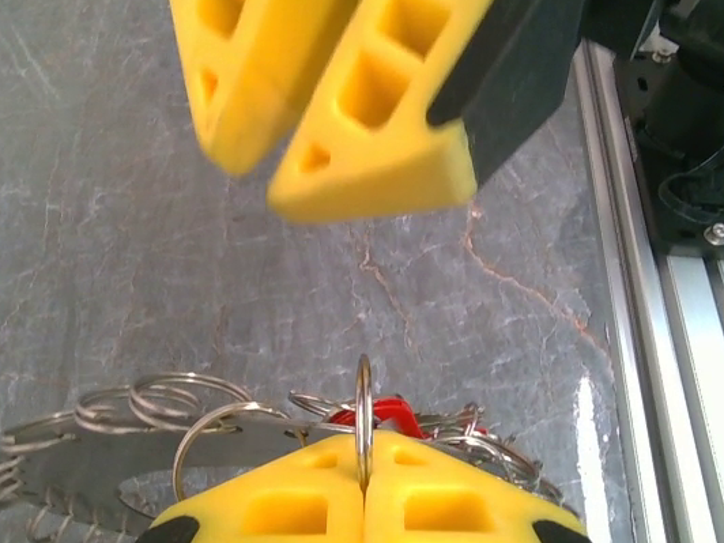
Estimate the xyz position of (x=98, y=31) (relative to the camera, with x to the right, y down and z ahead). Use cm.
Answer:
(-23.9, -21.7, 47.5)

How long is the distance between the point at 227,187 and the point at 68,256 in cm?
11.0

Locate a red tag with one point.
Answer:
(391, 414)

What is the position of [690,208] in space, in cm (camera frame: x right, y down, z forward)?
(20.4, -3.9, 33.1)

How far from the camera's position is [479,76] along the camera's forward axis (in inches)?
2.99

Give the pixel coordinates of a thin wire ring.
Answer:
(362,402)

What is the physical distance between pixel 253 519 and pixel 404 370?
22.2 cm

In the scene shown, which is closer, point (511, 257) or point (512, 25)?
point (512, 25)

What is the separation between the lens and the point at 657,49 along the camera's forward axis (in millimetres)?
420

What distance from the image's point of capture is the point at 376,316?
30.8 cm

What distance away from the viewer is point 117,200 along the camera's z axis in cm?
36.1

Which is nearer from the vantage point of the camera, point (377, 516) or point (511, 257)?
point (377, 516)

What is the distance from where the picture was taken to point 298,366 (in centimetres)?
29.2

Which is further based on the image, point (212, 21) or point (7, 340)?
point (7, 340)

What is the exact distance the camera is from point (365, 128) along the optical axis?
0.088 m

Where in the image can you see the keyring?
(48, 442)

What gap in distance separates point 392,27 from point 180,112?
36.7 cm

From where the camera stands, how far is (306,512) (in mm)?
74

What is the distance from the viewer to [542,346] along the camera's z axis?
29.6 cm

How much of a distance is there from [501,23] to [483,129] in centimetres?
1.7
